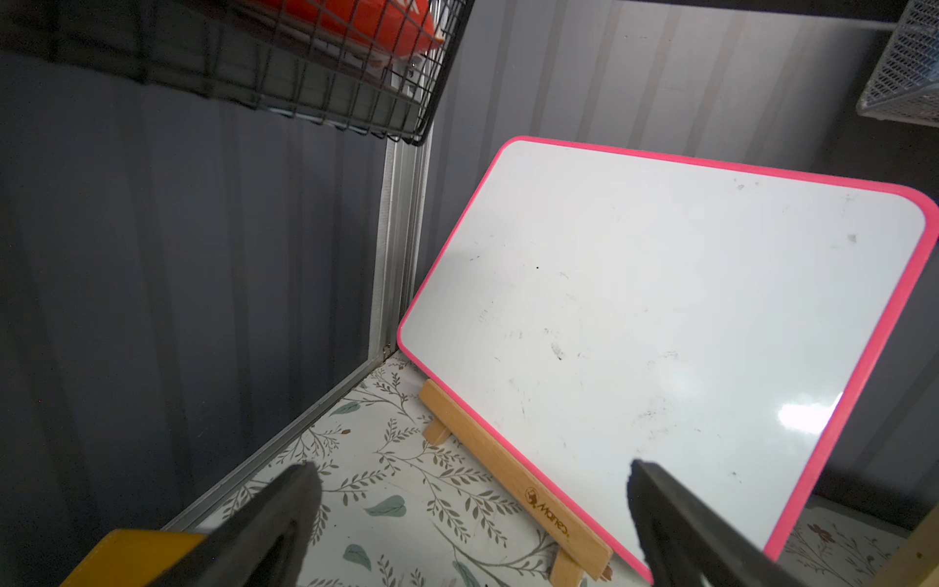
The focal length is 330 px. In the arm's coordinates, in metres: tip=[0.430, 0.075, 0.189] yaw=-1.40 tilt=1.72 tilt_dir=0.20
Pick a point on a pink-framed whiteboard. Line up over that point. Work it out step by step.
Pink-framed whiteboard: pixel (660, 315)
Going straight down, the gripper lands: below the image
Gap right in the image ≈ 0.146 m
Gap up in the image ≈ 0.158 m
Image right, in the arm's axes = (cos(yaw), sin(yaw)) = (cos(-1.40), sin(-1.40)) = (0.170, -0.985)
Image up, in the arm's axes = (-sin(yaw), cos(yaw)) = (0.985, 0.170)
Move = gap right × image right + gap up × image up = 0.146 × (0.170, -0.985) + 0.158 × (0.985, 0.170) = (0.180, -0.117) m
Target = tip + move = (0.430, 0.075) + (0.180, -0.117) = (0.610, -0.042) m
Distance to move = √(0.180² + (-0.117)²) = 0.215 m
Lined up before moving (within 0.02 m)? 0.215 ≥ 0.02, so no
